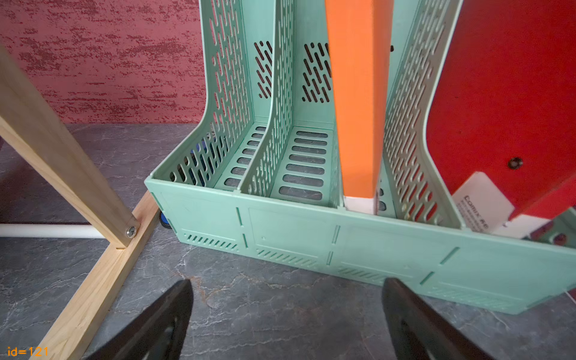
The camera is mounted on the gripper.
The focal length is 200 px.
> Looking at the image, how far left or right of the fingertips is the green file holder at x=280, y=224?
Close to 5 millimetres left.
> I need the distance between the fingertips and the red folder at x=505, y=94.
Approximately 203 millimetres.
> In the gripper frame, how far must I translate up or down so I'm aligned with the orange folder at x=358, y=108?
71 millimetres up.
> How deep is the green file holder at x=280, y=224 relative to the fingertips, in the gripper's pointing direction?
69 millimetres ahead.
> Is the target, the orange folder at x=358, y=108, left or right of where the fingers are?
The orange folder at x=358, y=108? right.
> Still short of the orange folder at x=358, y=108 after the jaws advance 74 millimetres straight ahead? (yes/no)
no
